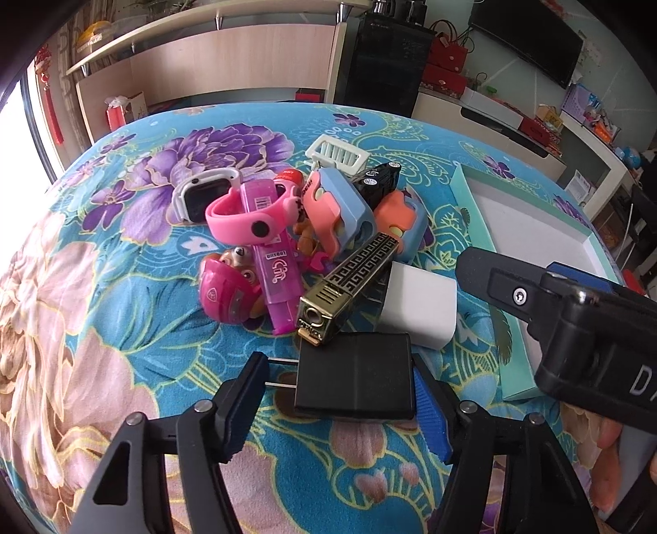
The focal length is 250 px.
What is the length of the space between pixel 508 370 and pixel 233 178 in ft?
0.793

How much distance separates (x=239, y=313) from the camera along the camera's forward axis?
0.114 metres

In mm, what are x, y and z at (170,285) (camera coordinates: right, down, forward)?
(-103, -3, 136)

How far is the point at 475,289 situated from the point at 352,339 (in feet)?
0.187

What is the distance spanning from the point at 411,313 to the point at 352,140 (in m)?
0.233

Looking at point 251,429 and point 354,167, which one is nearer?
point 251,429

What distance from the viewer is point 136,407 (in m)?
0.094

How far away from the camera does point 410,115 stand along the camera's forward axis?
1016mm

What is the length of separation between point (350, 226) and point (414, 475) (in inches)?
5.63

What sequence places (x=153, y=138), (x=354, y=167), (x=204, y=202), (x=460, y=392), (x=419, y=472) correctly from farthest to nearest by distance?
(x=153, y=138) > (x=354, y=167) > (x=204, y=202) > (x=460, y=392) > (x=419, y=472)

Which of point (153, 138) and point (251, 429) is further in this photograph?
point (153, 138)

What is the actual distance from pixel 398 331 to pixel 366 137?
251 millimetres

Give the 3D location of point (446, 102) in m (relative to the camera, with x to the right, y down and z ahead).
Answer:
(0.580, -0.963, 0.934)

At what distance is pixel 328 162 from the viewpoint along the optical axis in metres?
0.190

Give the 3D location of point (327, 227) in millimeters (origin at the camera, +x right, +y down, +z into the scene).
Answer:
(-3, -39, 157)

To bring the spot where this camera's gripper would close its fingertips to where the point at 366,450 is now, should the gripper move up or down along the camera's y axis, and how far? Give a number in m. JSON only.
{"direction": "down", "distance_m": 0.045}

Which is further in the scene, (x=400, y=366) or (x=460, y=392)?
(x=460, y=392)

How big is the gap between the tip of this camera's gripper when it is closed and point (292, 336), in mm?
24

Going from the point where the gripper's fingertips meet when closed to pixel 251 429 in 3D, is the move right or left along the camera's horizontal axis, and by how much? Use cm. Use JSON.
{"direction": "left", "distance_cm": 3.9}

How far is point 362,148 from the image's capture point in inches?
9.99

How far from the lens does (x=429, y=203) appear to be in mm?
222

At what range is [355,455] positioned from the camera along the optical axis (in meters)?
0.104

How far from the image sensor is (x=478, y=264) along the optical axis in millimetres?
86

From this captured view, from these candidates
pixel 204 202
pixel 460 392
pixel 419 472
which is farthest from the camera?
pixel 204 202

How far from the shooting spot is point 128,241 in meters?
0.148

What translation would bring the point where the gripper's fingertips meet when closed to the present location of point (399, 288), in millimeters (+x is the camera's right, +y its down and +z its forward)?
(36, -36, 2)
